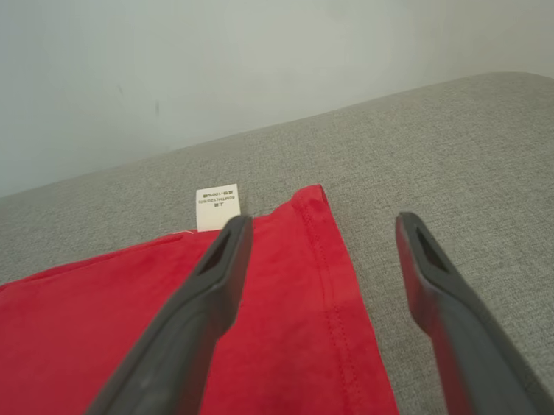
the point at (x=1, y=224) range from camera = 12.0 in
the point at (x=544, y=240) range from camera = 6.3 in
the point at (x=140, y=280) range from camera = 8.2 in
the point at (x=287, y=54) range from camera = 18.3 in
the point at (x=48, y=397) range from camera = 6.6 in
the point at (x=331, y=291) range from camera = 6.5 in
